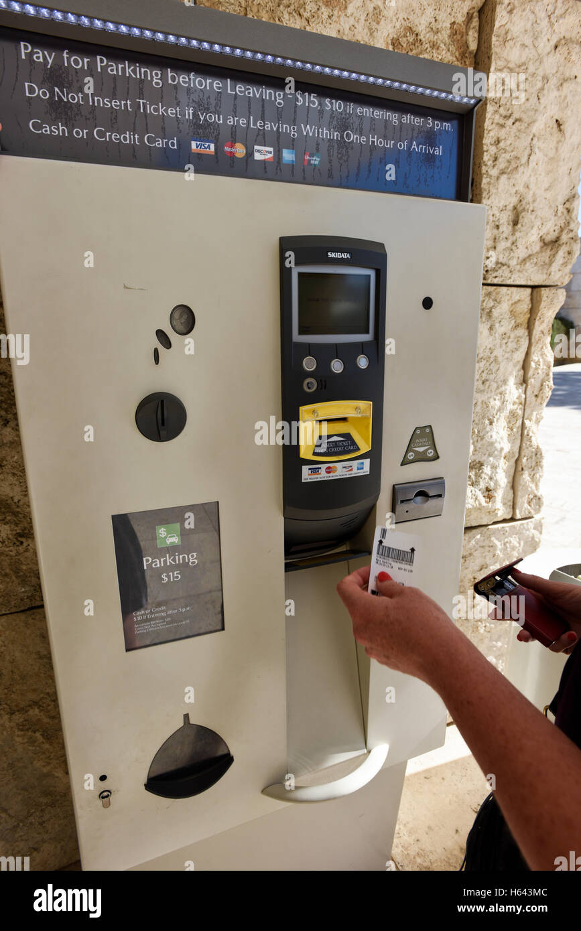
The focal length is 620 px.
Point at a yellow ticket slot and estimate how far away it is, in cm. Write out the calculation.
Position in the image: (334, 430)
Edge pixels: (299, 439), (370, 422)
Apparent size = sqrt((370 - 299)**2 + (439 - 422)**2) = 73 px
Physical size ~ 9.0 cm
Depth = focal length * physical size / apparent size = 620 * 9.0 / 73 = 76.4 cm
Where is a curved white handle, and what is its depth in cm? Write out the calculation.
Position in the image: (335, 785)
Edge pixels: (263, 794), (386, 758)
Apparent size = sqrt((386 - 263)**2 + (794 - 758)**2) = 128 px
Physical size ~ 17.3 cm
Depth = focal length * physical size / apparent size = 620 * 17.3 / 128 = 83.8 cm
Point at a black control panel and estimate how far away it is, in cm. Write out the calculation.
Position in the image: (330, 387)
Edge pixels: (322, 552), (336, 236)
Apparent size = sqrt((336 - 322)**2 + (552 - 236)**2) = 316 px
Physical size ~ 38.0 cm
Depth = focal length * physical size / apparent size = 620 * 38.0 / 316 = 74.6 cm
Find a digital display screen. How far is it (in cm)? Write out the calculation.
Position in the image: (334, 303)
Edge pixels: (298, 305), (370, 301)
Apparent size = sqrt((370 - 298)**2 + (305 - 301)**2) = 72 px
Physical size ~ 8.6 cm
Depth = focal length * physical size / apparent size = 620 * 8.6 / 72 = 74.1 cm
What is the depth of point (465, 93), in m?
0.817
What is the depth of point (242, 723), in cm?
79.4
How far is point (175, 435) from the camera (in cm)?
68.4
